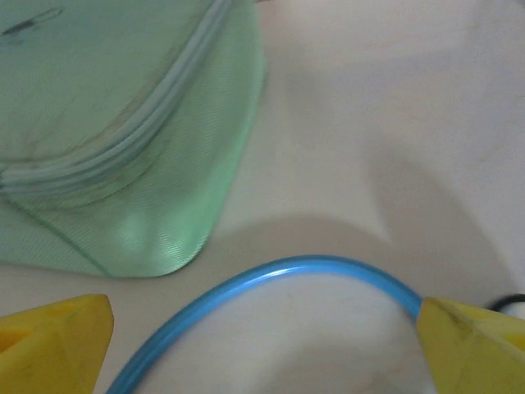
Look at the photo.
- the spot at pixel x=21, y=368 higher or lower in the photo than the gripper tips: Lower
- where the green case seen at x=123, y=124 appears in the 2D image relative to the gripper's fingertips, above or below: Above
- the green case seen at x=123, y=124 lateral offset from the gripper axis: Left: 51 mm
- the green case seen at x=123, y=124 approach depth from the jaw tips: 45 mm
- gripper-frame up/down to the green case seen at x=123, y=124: Up: 44 mm
